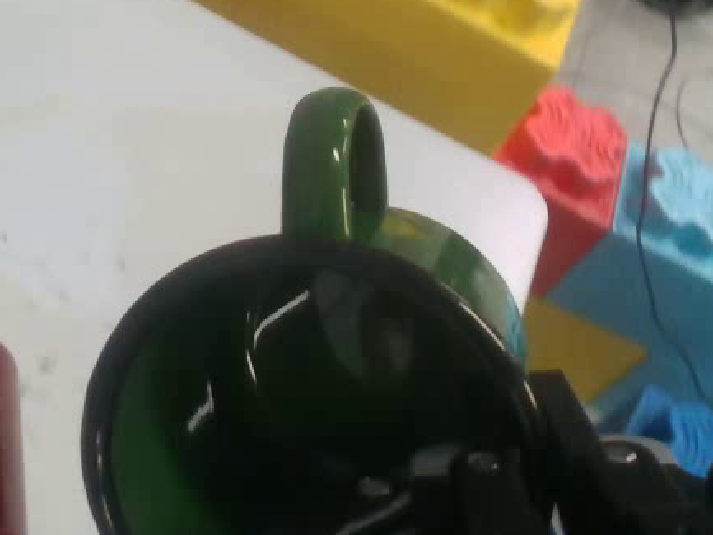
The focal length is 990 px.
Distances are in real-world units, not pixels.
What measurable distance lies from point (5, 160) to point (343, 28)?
514 mm

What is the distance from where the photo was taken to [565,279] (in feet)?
3.898

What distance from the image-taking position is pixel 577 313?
1225mm

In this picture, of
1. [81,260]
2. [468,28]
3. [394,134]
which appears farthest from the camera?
[468,28]

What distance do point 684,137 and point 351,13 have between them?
1.143 m

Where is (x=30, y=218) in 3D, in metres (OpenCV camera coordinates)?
(-0.176, -0.027, 0.535)

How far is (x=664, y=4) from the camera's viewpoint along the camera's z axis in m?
2.156

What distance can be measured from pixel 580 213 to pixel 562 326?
20.2cm

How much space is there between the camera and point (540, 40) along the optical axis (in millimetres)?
966

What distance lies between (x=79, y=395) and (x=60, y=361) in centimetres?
2.1

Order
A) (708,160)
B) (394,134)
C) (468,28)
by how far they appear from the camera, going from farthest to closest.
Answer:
(708,160), (468,28), (394,134)

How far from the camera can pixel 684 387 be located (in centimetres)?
126.0

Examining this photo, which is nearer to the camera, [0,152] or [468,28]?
[0,152]

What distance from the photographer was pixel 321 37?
1.010 meters

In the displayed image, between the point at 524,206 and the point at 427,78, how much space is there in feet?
1.191

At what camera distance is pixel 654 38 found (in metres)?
2.085

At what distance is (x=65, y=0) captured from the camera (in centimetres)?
62.7

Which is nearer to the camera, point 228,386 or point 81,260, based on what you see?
point 228,386

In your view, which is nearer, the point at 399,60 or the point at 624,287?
the point at 399,60

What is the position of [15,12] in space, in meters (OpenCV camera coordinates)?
(-0.208, -0.156, 0.607)

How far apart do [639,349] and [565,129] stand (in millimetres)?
307

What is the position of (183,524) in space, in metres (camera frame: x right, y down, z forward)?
(-0.035, 0.052, 0.200)

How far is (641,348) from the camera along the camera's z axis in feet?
4.046
